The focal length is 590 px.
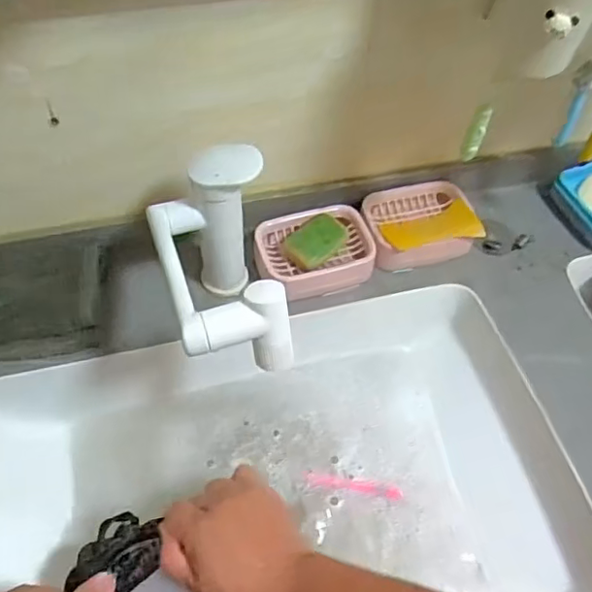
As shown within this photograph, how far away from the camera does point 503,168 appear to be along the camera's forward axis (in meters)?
0.73

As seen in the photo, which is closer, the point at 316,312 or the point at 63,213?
the point at 63,213

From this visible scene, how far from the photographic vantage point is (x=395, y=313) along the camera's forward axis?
0.68m

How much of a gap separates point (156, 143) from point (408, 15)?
0.26 m

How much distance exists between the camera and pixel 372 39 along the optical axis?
0.55 m

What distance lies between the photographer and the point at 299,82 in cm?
58.0

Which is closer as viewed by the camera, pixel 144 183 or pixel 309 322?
pixel 144 183

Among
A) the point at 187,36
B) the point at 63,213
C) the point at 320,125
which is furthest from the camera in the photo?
the point at 320,125

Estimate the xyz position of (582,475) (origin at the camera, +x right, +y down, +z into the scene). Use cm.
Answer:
(27.9, 17.4, 57.2)

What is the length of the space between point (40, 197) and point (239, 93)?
0.21 meters

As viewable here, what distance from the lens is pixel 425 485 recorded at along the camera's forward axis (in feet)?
2.05

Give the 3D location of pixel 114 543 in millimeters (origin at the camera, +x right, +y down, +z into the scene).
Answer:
(-155, 212, 502)

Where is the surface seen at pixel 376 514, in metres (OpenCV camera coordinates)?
(0.081, 0.222, 0.596)

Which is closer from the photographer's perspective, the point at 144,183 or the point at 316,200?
the point at 144,183

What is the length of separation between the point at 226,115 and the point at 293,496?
15.50 inches

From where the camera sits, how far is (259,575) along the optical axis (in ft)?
1.41

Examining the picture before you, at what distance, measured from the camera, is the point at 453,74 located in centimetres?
57.2

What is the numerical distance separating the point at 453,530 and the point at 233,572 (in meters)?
0.27

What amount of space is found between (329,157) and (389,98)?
0.303 feet

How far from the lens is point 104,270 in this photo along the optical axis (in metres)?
0.63

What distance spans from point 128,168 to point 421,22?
0.997 feet

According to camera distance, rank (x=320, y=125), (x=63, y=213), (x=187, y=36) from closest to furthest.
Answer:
(x=187, y=36)
(x=63, y=213)
(x=320, y=125)

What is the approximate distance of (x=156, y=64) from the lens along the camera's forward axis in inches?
20.40
